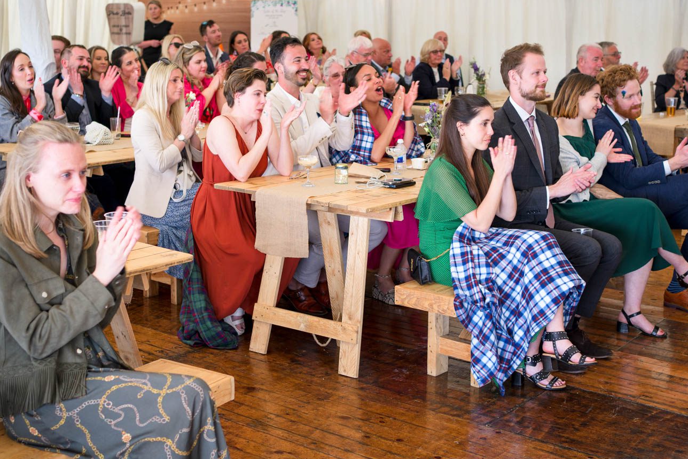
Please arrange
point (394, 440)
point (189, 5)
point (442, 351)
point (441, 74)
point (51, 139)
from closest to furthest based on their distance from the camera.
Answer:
point (51, 139), point (394, 440), point (442, 351), point (441, 74), point (189, 5)

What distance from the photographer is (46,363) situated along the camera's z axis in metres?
2.33

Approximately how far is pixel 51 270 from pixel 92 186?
374cm

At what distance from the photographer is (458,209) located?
362cm

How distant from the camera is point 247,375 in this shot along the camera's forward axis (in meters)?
3.95

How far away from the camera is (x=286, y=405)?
11.9 ft

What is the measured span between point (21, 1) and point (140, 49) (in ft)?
13.7

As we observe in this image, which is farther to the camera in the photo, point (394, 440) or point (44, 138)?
point (394, 440)

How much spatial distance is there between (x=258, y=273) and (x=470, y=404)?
142 centimetres

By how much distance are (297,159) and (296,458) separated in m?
1.90

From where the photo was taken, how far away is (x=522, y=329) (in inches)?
143

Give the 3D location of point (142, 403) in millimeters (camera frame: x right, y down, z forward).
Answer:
(-524, 452, 2338)

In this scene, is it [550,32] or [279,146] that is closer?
[279,146]

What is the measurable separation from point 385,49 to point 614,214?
18.9ft

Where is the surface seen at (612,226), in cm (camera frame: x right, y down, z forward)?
(132, -2, 438)

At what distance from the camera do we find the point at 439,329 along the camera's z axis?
3.90 meters

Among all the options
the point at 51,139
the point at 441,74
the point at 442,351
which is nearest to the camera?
the point at 51,139

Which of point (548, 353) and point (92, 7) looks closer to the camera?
point (548, 353)

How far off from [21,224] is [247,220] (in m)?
2.14

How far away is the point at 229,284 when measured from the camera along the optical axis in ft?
14.3

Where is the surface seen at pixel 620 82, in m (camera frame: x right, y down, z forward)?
(1.53, -0.81, 4.89)

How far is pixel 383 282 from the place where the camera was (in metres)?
5.05

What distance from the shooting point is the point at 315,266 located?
15.4 feet
